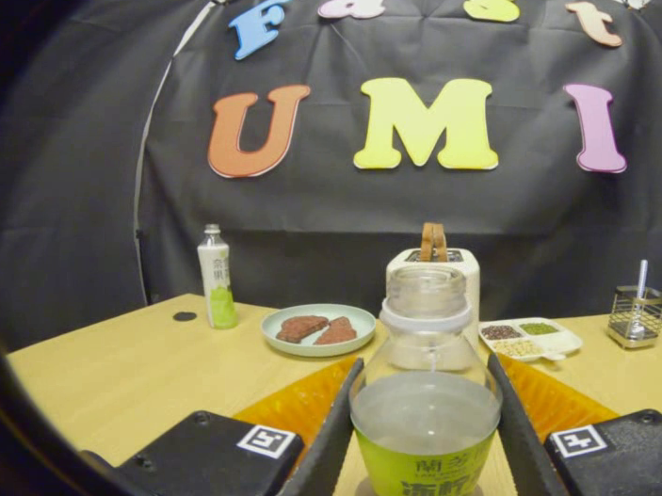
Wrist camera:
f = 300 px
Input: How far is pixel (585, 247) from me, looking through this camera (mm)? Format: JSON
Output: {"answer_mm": 506}
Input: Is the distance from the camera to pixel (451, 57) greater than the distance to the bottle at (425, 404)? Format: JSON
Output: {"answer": true}
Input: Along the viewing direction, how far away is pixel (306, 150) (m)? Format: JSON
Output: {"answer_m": 0.709}
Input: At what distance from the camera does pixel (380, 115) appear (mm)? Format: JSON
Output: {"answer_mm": 660}
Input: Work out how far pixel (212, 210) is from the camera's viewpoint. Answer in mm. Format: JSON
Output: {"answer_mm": 783}
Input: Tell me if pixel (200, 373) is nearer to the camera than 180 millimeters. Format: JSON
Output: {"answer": false}
